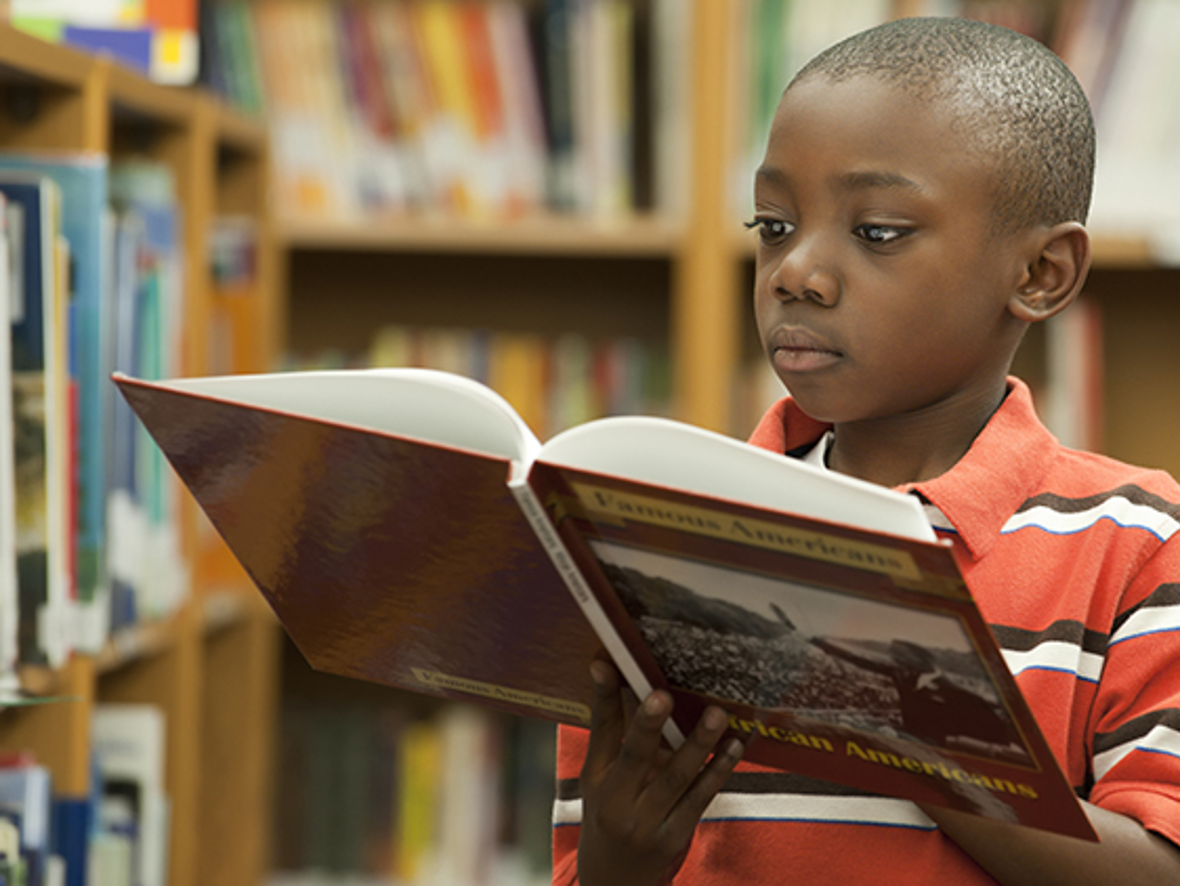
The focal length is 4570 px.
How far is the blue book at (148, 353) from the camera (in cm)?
292.6
